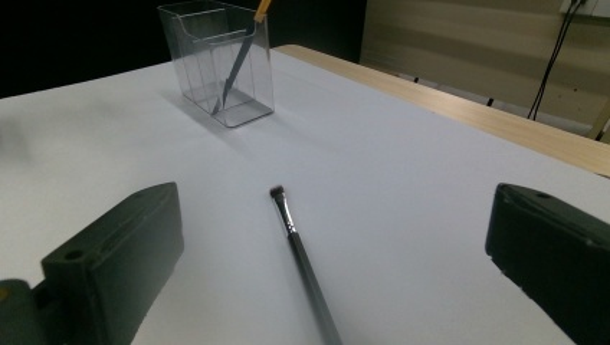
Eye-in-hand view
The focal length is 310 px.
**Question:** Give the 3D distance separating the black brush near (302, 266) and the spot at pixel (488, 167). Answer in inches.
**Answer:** about 6.9 inches

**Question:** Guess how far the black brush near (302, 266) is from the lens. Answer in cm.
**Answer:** about 17.8 centimetres

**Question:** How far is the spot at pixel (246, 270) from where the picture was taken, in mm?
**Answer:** about 183 millimetres

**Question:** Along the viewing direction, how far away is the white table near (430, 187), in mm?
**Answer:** about 234 millimetres

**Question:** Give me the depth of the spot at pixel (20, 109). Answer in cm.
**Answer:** about 37.0 centimetres

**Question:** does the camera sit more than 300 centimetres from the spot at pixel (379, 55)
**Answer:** no

